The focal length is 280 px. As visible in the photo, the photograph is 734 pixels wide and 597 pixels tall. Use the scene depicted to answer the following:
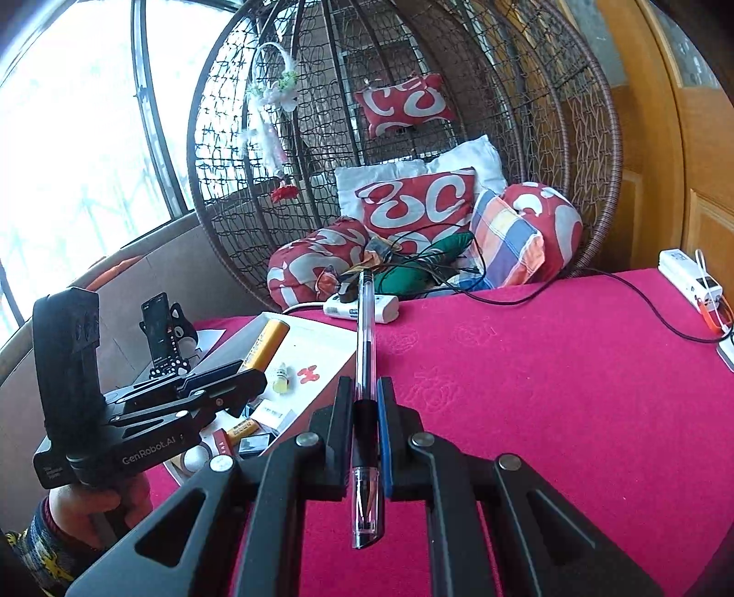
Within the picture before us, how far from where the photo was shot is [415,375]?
1.124 ft

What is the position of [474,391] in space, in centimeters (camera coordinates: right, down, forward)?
(12.4, 9.1, 29.1)

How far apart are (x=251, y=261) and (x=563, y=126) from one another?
2.837ft

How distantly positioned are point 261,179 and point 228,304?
0.407m

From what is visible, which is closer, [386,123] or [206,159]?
[206,159]

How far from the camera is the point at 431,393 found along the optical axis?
12.23 inches

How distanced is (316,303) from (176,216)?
65.5cm

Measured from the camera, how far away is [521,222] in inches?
16.82

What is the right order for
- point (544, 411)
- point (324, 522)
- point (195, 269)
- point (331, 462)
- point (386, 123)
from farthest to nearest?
point (386, 123)
point (195, 269)
point (544, 411)
point (324, 522)
point (331, 462)

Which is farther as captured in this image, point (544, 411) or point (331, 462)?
point (544, 411)

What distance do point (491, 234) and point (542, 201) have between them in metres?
0.148

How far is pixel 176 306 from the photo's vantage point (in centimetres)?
48.9

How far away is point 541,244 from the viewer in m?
0.372

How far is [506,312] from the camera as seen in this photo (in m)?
0.381

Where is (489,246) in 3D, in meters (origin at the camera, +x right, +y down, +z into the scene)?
(0.259, -0.133, 0.536)

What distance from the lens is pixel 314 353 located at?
1.430 ft

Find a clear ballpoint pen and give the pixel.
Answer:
(365,348)

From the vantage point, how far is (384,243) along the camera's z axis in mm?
795
